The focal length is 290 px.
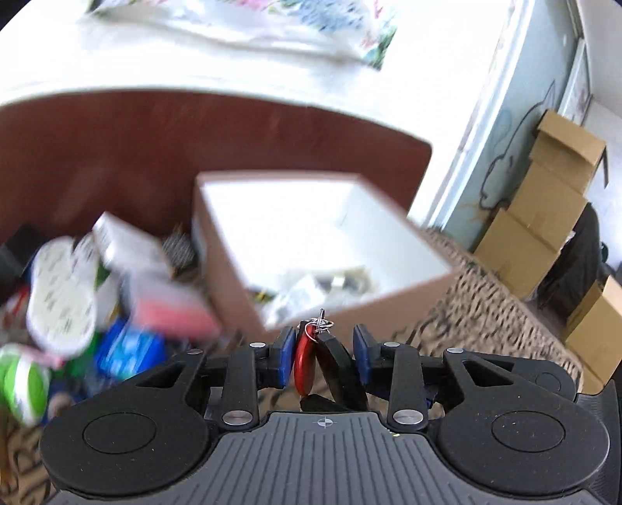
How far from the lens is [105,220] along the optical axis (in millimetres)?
265

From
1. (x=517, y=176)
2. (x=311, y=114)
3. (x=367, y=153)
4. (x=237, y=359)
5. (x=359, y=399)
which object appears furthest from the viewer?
(x=517, y=176)

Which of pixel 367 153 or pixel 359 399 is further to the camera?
pixel 367 153

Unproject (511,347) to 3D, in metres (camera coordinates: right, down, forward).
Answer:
(0.370, 0.165, 0.464)

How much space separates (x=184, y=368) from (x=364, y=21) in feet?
1.476

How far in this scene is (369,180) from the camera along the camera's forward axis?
1.873ft

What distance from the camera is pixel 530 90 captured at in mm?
770

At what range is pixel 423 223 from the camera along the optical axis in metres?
0.908

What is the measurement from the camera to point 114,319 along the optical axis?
0.258 m

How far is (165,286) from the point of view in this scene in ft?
0.993

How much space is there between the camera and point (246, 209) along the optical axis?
44.8 cm

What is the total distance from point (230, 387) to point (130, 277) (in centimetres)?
27.0

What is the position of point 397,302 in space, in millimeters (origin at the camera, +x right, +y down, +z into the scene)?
(83, 43, 314)

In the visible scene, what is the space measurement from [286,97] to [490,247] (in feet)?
3.948

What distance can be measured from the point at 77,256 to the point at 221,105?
0.265 m

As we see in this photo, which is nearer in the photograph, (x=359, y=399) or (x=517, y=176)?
(x=359, y=399)

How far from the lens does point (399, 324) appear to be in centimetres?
39.1
